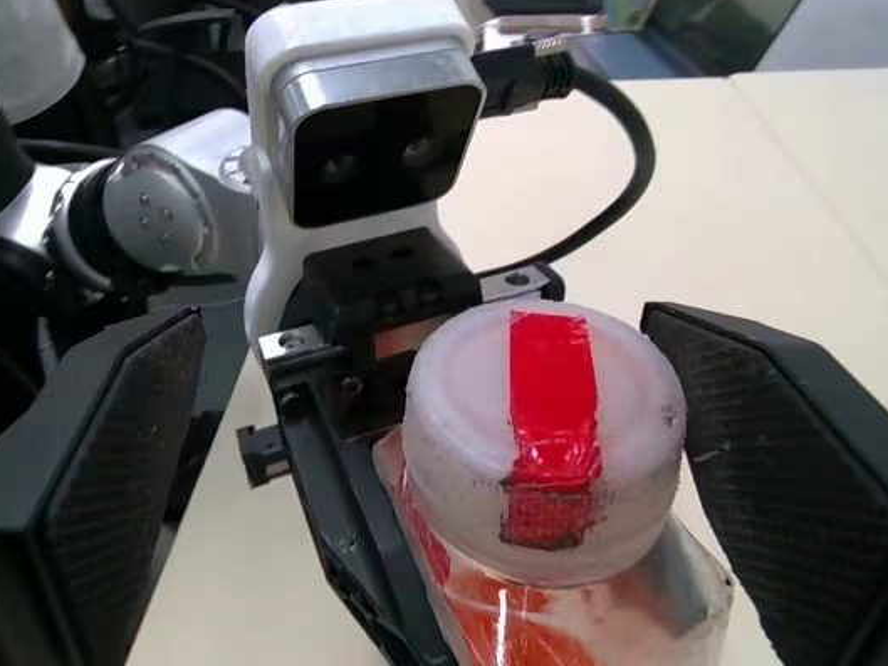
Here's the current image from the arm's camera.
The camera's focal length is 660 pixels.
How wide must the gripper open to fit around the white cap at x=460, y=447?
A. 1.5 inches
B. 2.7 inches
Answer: A
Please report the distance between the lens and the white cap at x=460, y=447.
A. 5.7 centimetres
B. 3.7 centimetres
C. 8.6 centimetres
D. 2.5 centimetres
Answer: C
